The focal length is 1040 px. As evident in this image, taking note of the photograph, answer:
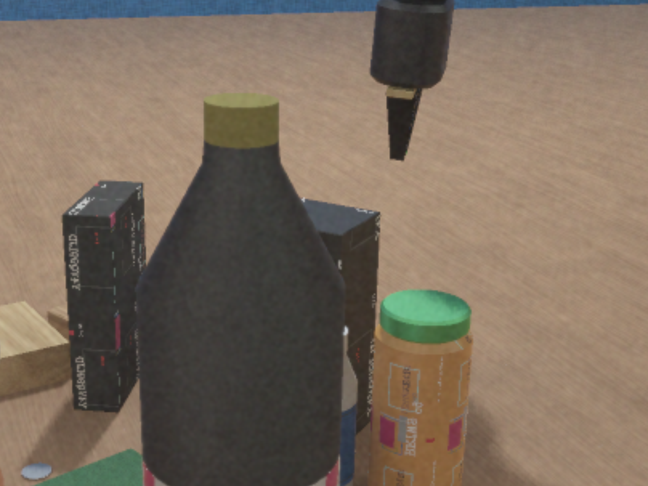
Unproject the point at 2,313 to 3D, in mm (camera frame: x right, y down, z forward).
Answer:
(-281, 62, 901)

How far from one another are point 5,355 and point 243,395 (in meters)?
0.474

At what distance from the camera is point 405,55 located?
0.789m

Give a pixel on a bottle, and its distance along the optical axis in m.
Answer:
(241, 395), 0.405 m

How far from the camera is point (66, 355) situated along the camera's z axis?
0.850 m

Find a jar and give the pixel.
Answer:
(419, 403)

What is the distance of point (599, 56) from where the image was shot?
260.3cm

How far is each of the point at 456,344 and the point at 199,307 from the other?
0.278 metres

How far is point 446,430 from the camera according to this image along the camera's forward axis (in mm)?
654

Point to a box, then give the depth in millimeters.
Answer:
(105, 292), 773 millimeters

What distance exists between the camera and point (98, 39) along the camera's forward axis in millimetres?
2687

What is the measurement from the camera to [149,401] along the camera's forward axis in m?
0.426

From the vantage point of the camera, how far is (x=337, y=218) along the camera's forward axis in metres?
0.729

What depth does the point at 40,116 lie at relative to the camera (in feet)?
5.916

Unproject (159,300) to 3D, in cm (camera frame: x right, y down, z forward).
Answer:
(-6.5, 2.3, 40.7)
